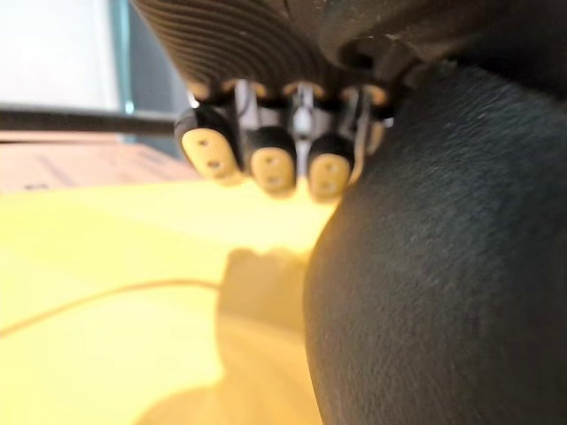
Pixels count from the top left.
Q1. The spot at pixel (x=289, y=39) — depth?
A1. 6.4 cm

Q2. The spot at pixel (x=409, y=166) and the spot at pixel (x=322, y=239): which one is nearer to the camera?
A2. the spot at pixel (x=409, y=166)

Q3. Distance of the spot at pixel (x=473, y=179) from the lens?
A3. 5.2 cm

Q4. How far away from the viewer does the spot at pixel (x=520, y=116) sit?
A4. 4.8 cm

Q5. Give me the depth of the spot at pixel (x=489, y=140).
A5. 5.1 cm

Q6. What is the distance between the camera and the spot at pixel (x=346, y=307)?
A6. 6.6 cm

